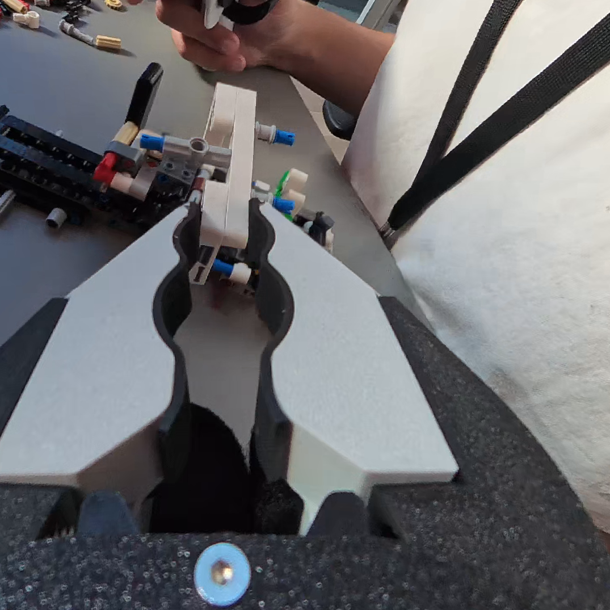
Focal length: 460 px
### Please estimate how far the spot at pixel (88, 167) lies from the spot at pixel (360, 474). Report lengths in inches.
About 7.9 in, straight-line.

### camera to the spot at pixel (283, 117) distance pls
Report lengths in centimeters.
Maybe 35.0 cm.

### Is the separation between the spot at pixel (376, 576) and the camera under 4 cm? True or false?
false

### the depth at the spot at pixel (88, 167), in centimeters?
About 20.5 cm from the camera.

